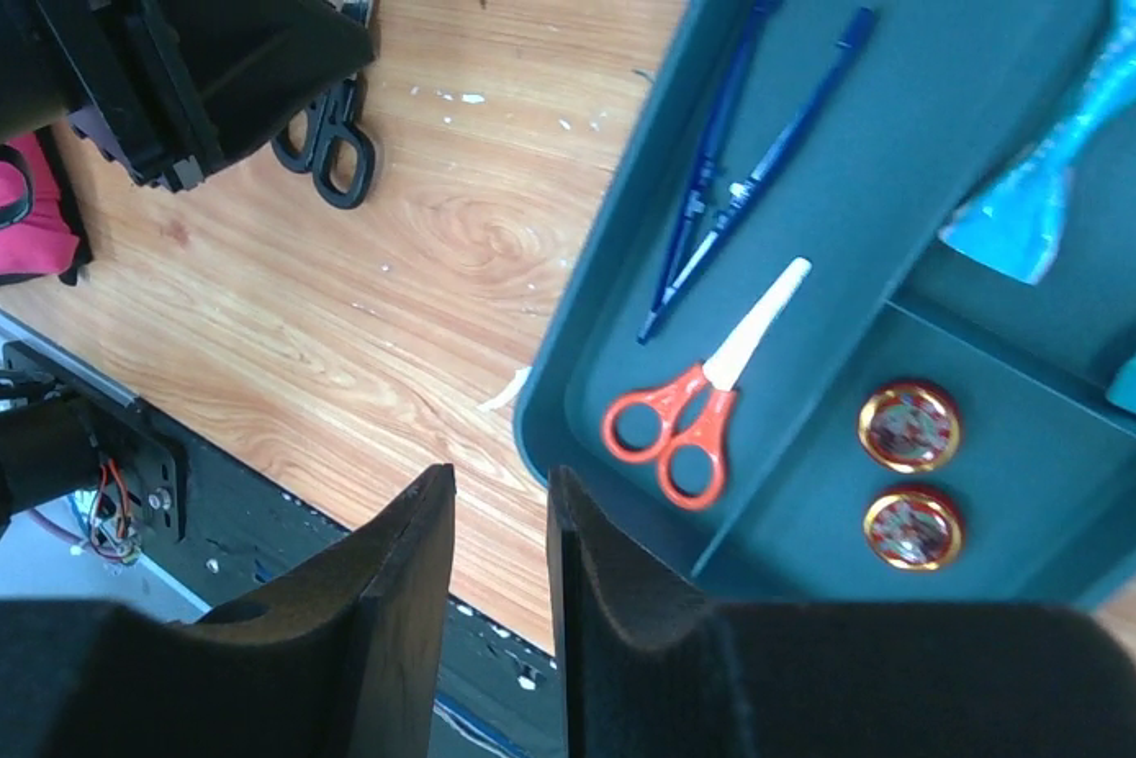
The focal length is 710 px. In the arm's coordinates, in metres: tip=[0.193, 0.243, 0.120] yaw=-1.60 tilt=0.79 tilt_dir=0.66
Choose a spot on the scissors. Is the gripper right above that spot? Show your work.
Scissors: at (714, 375)
Where the gripper would land: (677, 376)
Gap right in the picture ~ 0.012 m
Gap up in the picture ~ 0.002 m
Picture right, in the arm's axes = (cos(yaw), sin(yaw)) = (cos(-1.60), sin(-1.60)) = (-0.029, -1.000)
Picture up, in the arm's axes = (-sin(yaw), cos(yaw)) = (1.000, -0.029)
Move = gap right * picture right + gap up * picture up = 0.012 * (-0.029, -1.000) + 0.002 * (1.000, -0.029) = (0.002, -0.012) m
New position = tip + move = (0.193, 0.243) + (0.002, -0.012) = (0.195, 0.231) m
Length of the move = sqrt(0.002**2 + (-0.012)**2) = 0.012 m
Lined up (within 0.02 m)? 0.012 < 0.02, so yes
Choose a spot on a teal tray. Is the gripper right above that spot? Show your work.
Teal tray: at (1081, 483)
Where the gripper would land: (677, 376)
Gap right in the picture ~ 0.109 m
Gap up in the picture ~ -0.013 m
Picture right, in the arm's axes = (cos(yaw), sin(yaw)) = (cos(-1.60), sin(-1.60)) = (-0.029, -1.000)
Picture up, in the arm's axes = (-sin(yaw), cos(yaw)) = (1.000, -0.029)
Move = gap right * picture right + gap up * picture up = 0.109 * (-0.029, -1.000) + (-0.013) * (1.000, -0.029) = (-0.016, -0.109) m
New position = tip + move = (0.193, 0.243) + (-0.016, -0.109) = (0.177, 0.134) m
Length of the move = sqrt((-0.016)**2 + (-0.109)**2) = 0.110 m
Lined up (within 0.02 m)? 0.110 >= 0.02, so no
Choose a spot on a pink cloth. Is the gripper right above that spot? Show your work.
Pink cloth: at (25, 249)
Where the gripper would land: (677, 376)
Gap right in the picture ~ -0.351 m
Gap up in the picture ~ 0.028 m
Picture right, in the arm's axes = (cos(yaw), sin(yaw)) = (cos(-1.60), sin(-1.60)) = (-0.029, -1.000)
Picture up, in the arm's axes = (-sin(yaw), cos(yaw)) = (1.000, -0.029)
Move = gap right * picture right + gap up * picture up = -0.351 * (-0.029, -1.000) + 0.028 * (1.000, -0.029) = (0.038, 0.350) m
New position = tip + move = (0.193, 0.243) + (0.038, 0.350) = (0.231, 0.593) m
Length of the move = sqrt(0.038**2 + 0.350**2) = 0.352 m
Lined up (within 0.02 m)? 0.352 >= 0.02, so no
